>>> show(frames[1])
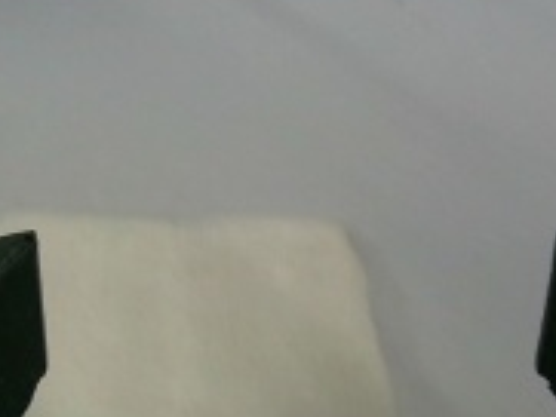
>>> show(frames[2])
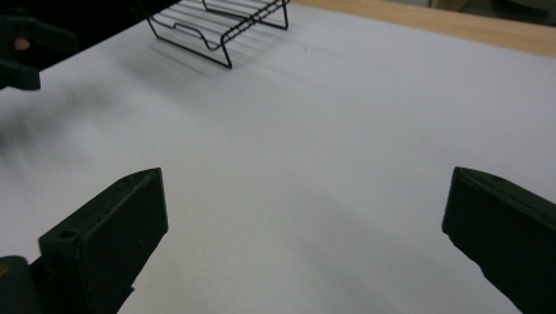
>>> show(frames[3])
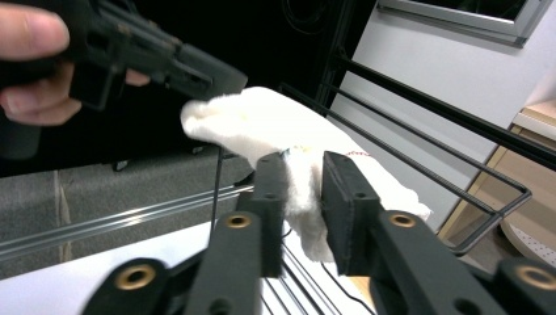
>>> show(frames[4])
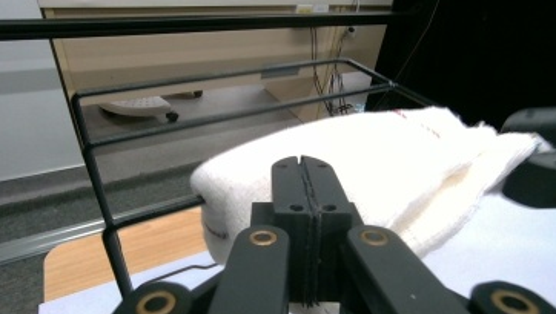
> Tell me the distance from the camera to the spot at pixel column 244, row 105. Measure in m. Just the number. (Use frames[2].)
0.303
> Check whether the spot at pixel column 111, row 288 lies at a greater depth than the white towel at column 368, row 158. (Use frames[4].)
yes
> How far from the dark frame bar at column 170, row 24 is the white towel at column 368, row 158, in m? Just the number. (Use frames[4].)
0.931
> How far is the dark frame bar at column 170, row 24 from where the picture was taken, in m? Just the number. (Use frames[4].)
0.915
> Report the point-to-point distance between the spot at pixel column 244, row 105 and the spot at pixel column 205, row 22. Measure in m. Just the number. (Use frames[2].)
0.249
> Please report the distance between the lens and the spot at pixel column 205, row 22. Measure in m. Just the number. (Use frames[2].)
0.467
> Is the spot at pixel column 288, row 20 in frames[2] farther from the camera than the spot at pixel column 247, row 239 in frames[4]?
yes
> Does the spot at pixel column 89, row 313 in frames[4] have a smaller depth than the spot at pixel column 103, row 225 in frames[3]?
yes
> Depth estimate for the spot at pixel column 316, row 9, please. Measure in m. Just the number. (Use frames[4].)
1.515
